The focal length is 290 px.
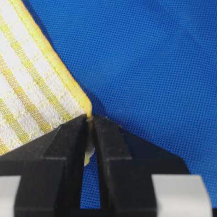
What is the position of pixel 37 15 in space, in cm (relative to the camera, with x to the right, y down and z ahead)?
(-4.4, -5.7, 17.9)

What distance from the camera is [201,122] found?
166mm

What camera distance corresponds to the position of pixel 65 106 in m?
0.170

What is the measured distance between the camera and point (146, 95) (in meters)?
0.168

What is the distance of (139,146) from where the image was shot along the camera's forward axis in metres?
0.097

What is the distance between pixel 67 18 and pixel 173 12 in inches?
2.49

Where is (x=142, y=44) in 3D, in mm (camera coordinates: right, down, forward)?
(20, -38, 175)

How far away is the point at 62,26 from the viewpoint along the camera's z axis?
176 mm

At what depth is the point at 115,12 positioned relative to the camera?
0.179 metres

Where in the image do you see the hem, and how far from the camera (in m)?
(59,77), 0.173 m

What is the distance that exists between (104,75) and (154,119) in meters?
0.038

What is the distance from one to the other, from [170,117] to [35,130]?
0.251 feet

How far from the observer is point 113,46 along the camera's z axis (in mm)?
174

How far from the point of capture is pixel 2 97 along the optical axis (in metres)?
0.169

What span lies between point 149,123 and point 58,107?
5.3 centimetres
